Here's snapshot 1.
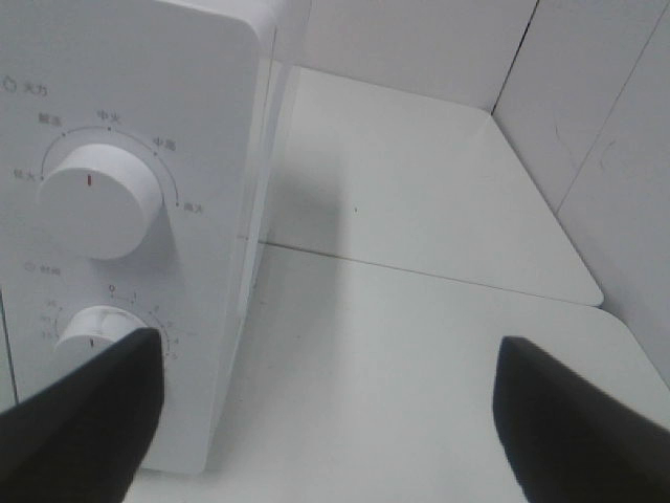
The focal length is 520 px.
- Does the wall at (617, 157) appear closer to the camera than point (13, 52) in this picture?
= No.
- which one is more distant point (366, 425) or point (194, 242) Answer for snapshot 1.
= point (366, 425)
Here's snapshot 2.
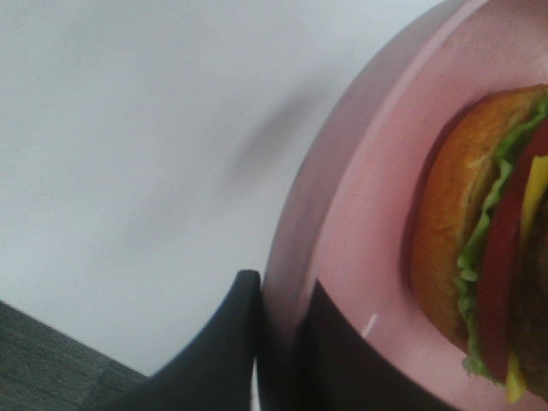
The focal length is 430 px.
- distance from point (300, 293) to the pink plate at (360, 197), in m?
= 0.055
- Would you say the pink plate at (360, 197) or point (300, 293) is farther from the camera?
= pink plate at (360, 197)
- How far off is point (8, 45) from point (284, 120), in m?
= 0.145
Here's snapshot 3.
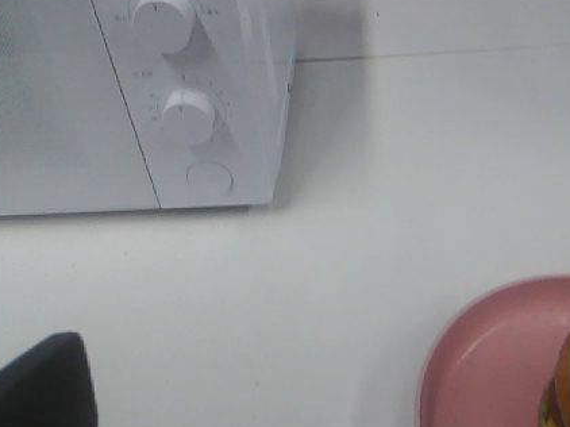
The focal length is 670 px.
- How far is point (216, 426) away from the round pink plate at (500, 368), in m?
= 0.178
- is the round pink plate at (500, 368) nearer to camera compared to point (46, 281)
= Yes.
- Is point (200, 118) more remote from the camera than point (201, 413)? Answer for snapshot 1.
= No.
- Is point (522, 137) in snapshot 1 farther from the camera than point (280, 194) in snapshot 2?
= Yes.
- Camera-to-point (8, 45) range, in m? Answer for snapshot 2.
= 0.183
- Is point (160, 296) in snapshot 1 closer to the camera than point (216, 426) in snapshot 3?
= Yes.
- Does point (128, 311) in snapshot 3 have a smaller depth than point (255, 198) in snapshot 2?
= No.
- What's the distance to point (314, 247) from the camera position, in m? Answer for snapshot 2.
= 0.086
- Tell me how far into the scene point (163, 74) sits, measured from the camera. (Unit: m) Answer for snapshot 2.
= 0.221
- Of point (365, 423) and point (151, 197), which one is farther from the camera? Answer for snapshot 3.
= point (151, 197)
